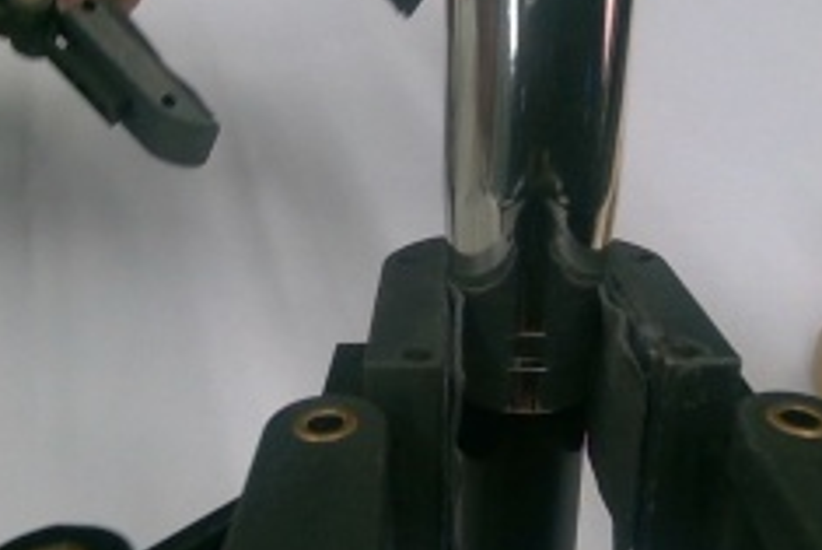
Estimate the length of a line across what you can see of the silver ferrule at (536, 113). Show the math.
Physical size ≈ 1.9 cm
Edges: (449, 113), (620, 113)
Size in pixels = 620 − 449 = 171 px
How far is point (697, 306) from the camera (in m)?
0.086
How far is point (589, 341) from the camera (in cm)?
9.0
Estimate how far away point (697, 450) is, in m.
0.075
